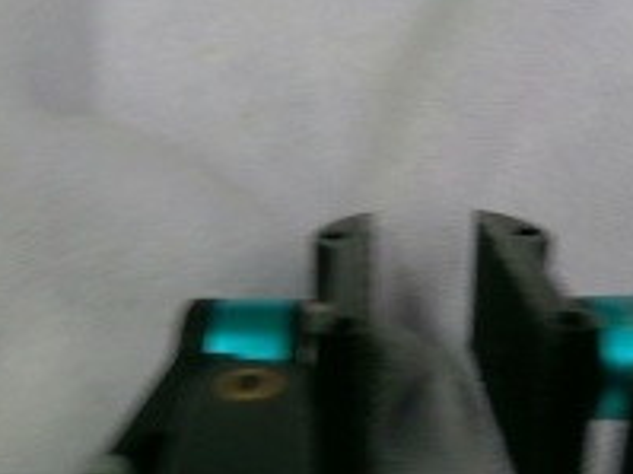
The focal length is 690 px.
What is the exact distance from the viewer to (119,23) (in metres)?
0.214

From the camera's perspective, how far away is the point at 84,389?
5.72 inches

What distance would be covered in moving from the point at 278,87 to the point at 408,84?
0.037 m

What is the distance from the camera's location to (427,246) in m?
0.164

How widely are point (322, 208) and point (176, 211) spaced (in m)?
0.037

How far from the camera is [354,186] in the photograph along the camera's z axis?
0.583ft

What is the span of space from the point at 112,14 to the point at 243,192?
0.077 metres

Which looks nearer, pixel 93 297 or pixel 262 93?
pixel 93 297

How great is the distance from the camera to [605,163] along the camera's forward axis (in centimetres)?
16.9

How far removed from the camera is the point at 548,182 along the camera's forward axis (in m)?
0.170

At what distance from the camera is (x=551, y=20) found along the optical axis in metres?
0.188

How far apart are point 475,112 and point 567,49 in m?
0.032

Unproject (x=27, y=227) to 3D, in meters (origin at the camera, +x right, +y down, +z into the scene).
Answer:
(-0.072, -0.002, 0.176)

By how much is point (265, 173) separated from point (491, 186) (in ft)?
0.195

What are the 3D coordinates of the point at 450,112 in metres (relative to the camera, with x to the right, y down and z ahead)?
(0.035, -0.033, 0.182)

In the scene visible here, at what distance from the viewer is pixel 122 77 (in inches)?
8.19

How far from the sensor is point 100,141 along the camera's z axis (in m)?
0.192

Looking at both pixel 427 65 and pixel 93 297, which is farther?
pixel 427 65

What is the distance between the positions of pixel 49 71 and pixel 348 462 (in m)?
0.168

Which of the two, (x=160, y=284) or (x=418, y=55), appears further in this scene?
(x=418, y=55)

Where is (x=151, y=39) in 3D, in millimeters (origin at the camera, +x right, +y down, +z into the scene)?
(-49, -59, 211)
